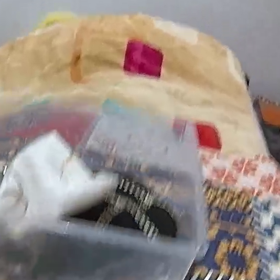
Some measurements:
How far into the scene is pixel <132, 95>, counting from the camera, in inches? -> 24.2 inches
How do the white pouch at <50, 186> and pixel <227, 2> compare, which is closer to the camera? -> the white pouch at <50, 186>
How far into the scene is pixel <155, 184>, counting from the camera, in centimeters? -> 32.2 centimeters
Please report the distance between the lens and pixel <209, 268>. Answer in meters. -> 0.241 meters
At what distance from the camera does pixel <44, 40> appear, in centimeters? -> 74.1 centimeters
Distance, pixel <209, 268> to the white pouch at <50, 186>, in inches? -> 5.6 inches
